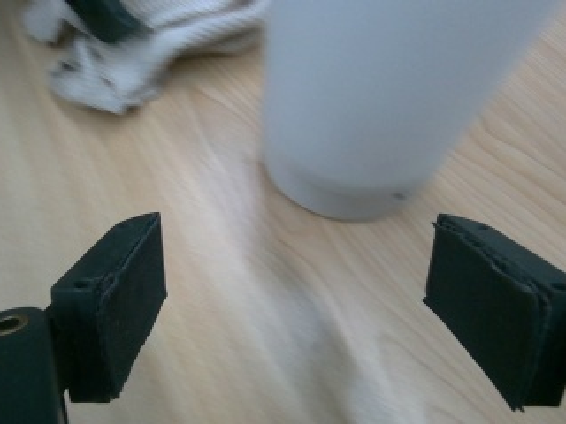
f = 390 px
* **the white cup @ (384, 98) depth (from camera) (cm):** 11.4
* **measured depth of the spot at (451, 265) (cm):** 9.2
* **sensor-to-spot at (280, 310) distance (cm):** 15.4
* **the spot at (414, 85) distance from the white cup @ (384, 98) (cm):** 0.9
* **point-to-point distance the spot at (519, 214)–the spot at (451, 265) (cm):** 11.7
